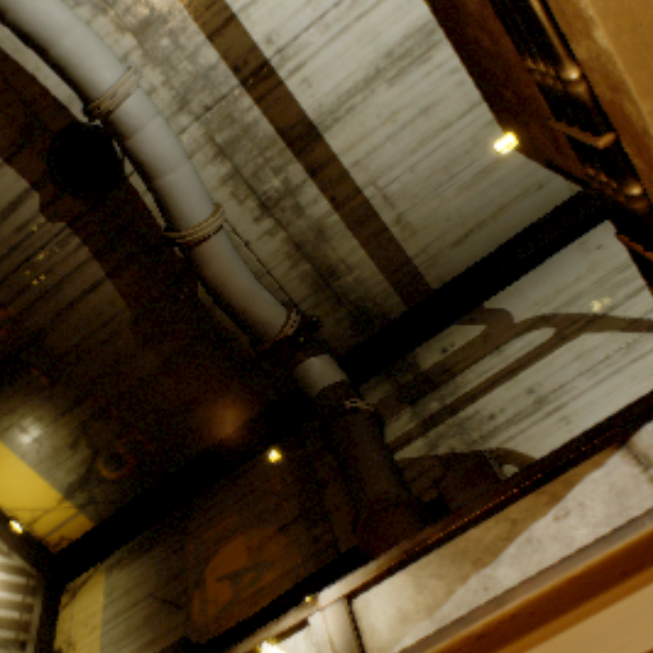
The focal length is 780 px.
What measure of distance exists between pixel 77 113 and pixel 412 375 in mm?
4704

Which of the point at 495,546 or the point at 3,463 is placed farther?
the point at 3,463

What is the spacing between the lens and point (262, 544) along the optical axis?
8.45 m

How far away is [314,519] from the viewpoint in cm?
829

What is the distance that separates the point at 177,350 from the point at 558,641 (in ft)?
23.5

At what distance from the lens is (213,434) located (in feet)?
33.1

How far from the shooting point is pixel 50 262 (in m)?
8.64

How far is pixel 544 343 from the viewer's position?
27.4ft

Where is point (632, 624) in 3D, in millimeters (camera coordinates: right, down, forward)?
(984, 996, 2776)

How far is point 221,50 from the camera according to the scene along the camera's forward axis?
8.09 meters

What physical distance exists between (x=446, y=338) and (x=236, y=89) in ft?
12.0

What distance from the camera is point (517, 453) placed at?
293 inches

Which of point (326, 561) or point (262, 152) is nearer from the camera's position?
point (326, 561)

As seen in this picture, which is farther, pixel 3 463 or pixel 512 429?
pixel 3 463

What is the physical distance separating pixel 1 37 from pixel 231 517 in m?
5.82

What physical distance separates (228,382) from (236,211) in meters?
2.23

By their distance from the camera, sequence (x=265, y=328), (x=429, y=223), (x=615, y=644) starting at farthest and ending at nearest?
(x=429, y=223), (x=265, y=328), (x=615, y=644)

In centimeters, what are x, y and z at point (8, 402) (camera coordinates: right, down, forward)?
(-401, 96, 928)

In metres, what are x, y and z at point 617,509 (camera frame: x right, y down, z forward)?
(1.08, 0.71, 3.22)

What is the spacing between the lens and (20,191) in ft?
27.0

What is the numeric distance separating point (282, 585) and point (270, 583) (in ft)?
0.60

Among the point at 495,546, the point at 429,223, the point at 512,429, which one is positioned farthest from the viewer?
the point at 429,223

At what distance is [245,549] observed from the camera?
8.55 m
